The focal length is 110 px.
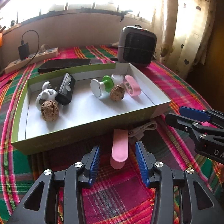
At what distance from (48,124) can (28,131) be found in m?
0.036

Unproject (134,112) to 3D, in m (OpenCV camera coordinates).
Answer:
(0.028, 0.000, 0.132)

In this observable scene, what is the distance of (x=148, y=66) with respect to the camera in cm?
35.0

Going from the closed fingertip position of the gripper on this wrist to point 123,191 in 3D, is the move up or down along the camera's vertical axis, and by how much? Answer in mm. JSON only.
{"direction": "down", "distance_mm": 50}

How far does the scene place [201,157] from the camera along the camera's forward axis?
12.8 cm

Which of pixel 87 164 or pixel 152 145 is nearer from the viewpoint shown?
pixel 87 164

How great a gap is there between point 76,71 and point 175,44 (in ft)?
2.605

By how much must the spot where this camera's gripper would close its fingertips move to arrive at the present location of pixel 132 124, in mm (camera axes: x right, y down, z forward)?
(23, -23, 28)

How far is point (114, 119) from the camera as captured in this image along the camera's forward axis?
0.125 meters

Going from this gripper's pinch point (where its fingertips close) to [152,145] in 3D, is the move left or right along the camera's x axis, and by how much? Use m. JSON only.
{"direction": "right", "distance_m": 0.053}

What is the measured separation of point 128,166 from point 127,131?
0.045 m

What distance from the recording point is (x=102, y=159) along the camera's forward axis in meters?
0.121

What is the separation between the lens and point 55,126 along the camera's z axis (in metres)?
0.140

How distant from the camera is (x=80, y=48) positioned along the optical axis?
0.433m

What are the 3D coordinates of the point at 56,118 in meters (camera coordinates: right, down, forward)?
(-0.085, 0.009, 0.147)

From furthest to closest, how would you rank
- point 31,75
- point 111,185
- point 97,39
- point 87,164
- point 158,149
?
point 97,39
point 31,75
point 158,149
point 111,185
point 87,164

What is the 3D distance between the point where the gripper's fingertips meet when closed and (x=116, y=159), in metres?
0.029

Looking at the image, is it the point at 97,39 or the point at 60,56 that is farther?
the point at 97,39

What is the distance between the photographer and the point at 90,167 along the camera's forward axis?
75 millimetres

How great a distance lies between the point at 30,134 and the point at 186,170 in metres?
0.192

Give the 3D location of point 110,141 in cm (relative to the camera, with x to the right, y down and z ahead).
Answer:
(-0.3, 3.9, 13.9)

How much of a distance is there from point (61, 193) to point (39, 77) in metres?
0.204

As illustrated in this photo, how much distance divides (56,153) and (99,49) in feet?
1.556

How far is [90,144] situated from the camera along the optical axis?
0.132m

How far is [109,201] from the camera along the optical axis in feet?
0.281

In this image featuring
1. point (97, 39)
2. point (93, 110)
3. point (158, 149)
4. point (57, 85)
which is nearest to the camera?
point (158, 149)

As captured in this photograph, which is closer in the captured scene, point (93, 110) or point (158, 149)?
point (158, 149)
